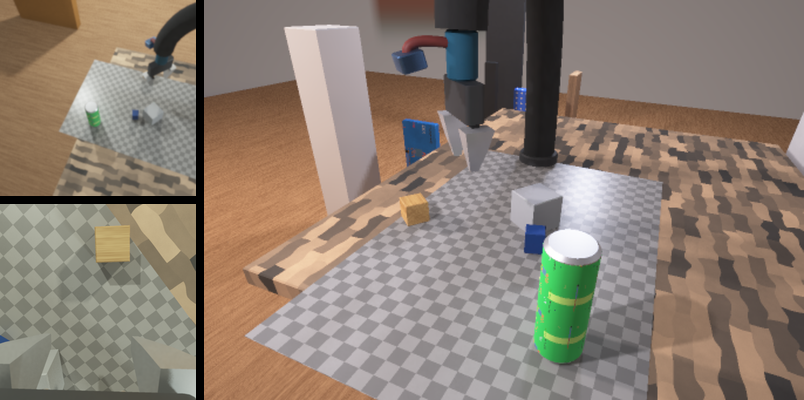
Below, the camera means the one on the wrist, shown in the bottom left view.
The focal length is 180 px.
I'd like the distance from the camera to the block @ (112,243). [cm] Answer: Estimated at 19.1 cm.
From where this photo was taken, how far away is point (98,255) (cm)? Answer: Estimated at 19.4 cm.
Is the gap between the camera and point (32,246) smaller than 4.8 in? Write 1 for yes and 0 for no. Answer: 0
